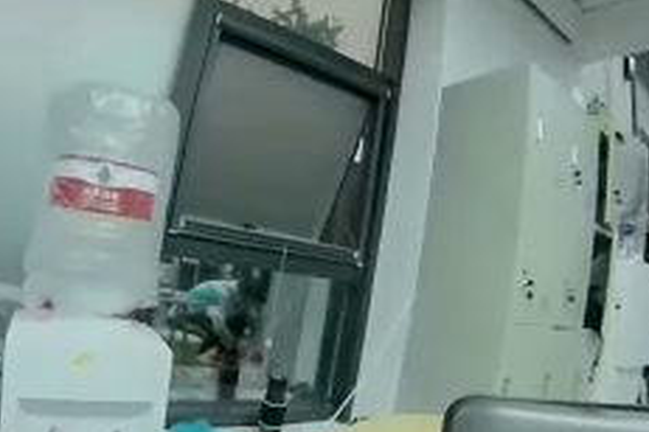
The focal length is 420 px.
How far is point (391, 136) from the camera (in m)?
1.822
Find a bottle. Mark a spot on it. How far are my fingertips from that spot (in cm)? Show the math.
Where the fingertips would meet: at (336, 431), depth ≈ 11.0 cm
Bottle: at (96, 237), depth ≈ 71.4 cm
Forward = object depth − fingertip depth = 71.4 − 11.0 = 60.4 cm
Right of the fingertips ≈ -38.4 cm
Down from the fingertips ≈ -5.4 cm
Straight-line distance = √(forward² + right² + down²) = √(60.4² + (-38.4)² + (-5.4)²) = 71.8 cm
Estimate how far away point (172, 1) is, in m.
1.370
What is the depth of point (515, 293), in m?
1.237
